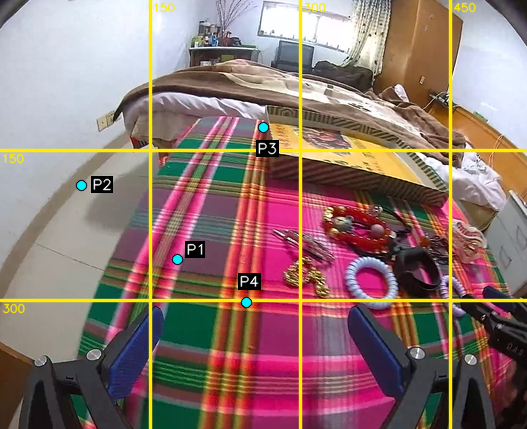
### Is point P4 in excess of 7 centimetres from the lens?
Yes

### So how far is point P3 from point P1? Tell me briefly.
32.5 centimetres

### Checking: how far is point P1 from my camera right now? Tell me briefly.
17.0 centimetres.

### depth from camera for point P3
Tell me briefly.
It's roughly 41.2 centimetres from the lens.

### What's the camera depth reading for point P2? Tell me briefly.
That's 100.2 centimetres.

